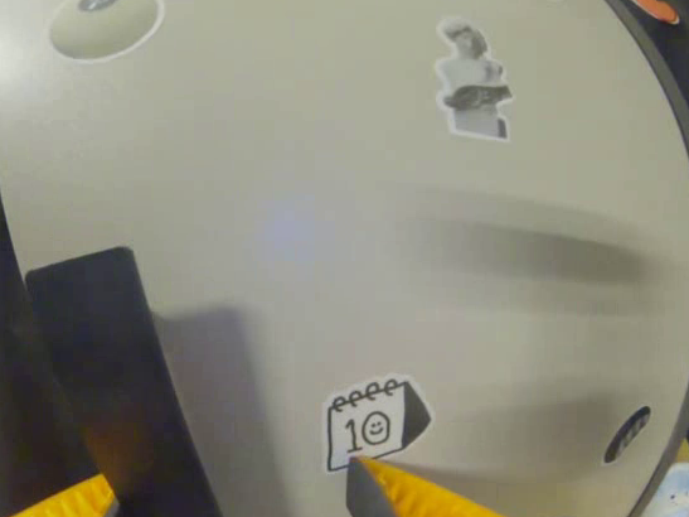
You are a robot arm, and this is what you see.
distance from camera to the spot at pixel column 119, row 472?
93 millimeters.
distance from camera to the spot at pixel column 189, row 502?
100 millimeters.
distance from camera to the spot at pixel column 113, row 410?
92 millimeters.
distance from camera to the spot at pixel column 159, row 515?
98 millimeters.
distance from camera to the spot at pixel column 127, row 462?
94 millimeters.
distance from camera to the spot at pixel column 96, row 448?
91 millimeters.
